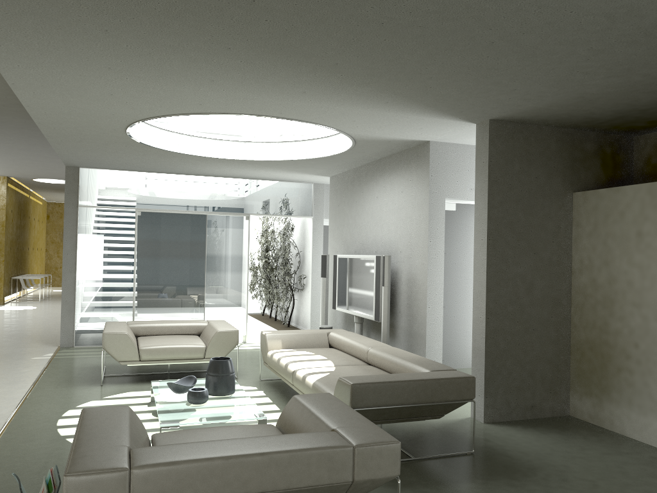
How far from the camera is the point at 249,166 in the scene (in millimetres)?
8141

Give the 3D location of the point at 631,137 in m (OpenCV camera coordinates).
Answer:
(3.01, -1.08, 5.64)

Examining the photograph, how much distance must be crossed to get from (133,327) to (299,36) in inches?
188

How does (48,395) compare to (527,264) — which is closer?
(527,264)

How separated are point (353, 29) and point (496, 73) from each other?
1.21 metres

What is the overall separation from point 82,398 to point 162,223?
382 centimetres

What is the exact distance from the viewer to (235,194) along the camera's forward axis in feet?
30.7

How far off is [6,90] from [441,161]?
512cm

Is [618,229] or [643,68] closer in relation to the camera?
[643,68]

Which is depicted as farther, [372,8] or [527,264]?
[527,264]

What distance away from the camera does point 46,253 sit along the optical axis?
22.0 m

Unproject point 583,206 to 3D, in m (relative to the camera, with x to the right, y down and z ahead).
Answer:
(2.36, -0.37, 5.26)

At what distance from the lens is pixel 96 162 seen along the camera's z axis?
8.05 metres

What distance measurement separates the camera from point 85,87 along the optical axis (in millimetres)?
4378

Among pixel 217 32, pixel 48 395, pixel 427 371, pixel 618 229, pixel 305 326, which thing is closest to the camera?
pixel 217 32

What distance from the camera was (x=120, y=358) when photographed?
615 cm

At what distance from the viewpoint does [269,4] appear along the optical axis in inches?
112

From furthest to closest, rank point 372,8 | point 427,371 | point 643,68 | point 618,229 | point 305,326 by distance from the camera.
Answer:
1. point 305,326
2. point 618,229
3. point 427,371
4. point 643,68
5. point 372,8

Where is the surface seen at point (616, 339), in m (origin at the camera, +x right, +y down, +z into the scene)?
(2.46, 0.80, 4.87)

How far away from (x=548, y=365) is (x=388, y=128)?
8.83ft

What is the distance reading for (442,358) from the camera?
6.28 metres

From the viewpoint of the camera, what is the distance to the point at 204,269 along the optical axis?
9137 millimetres

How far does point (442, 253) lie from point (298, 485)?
3938mm
